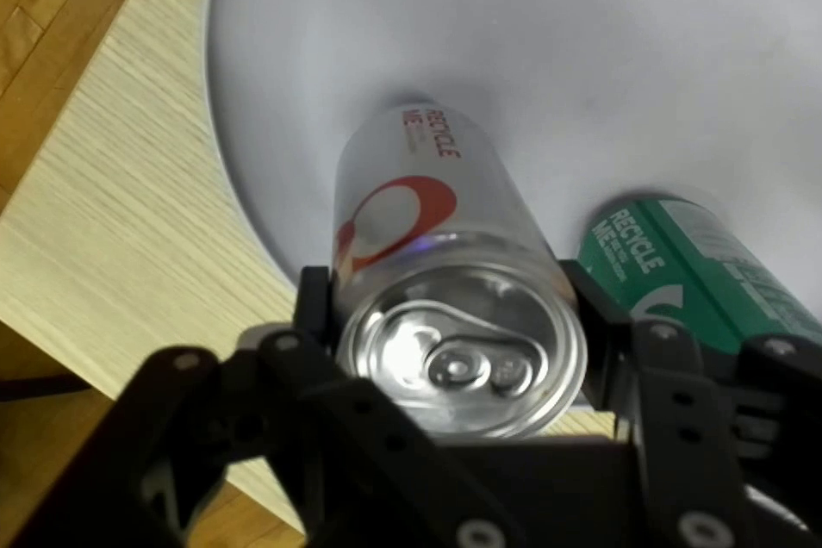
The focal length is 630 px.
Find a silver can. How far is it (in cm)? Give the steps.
Position in the image: (453, 295)
Edges: (337, 277), (557, 266)
Span in pixels = √((557 - 337)² + (277 - 266)²) = 220 px
True span ≈ 4.9 cm
Distance = focal length × true span / span in pixels = 630 × 4.9 / 220 = 14.0 cm
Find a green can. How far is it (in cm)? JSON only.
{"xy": [664, 256], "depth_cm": 19.4}
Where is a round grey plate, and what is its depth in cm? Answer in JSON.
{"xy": [652, 53], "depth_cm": 21.1}
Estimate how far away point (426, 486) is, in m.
0.07
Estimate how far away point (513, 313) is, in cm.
13.4
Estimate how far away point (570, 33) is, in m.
0.21
